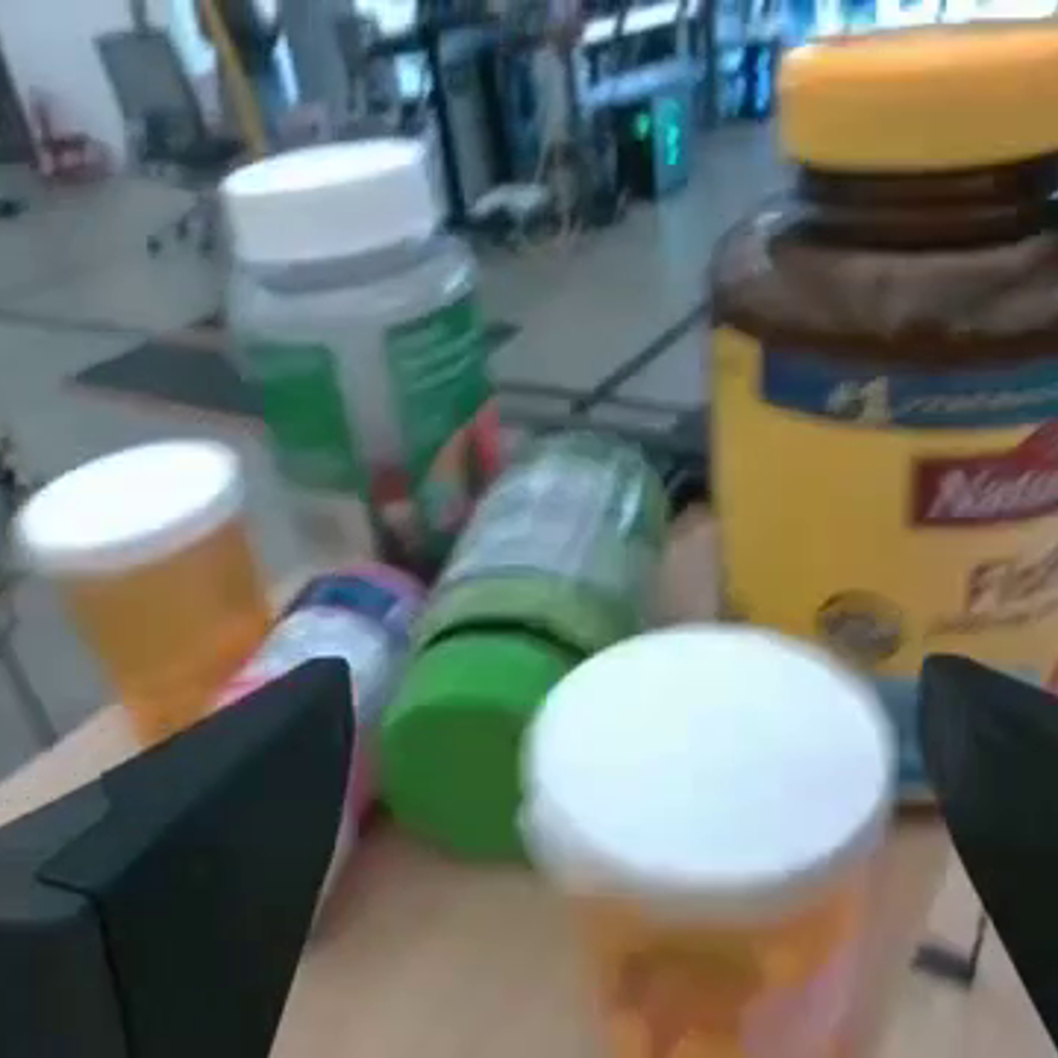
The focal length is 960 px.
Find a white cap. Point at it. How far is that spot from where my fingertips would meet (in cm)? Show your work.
Where the fingertips would meet: at (642, 704), depth ≈ 11.0 cm
White cap: at (333, 201), depth ≈ 21.6 cm
Ahead = object depth - fingertip depth = 21.6 - 11.0 = 10.6 cm
Right of the fingertips ≈ -6.0 cm
Down from the fingertips ≈ -9.6 cm
Straight-line distance = √(ahead² + right² + down²) = √(10.6² + (-6.0)² + (-9.6)²) = 15.5 cm
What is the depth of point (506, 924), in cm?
17.6
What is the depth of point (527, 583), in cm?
18.9
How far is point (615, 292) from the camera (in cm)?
362.8
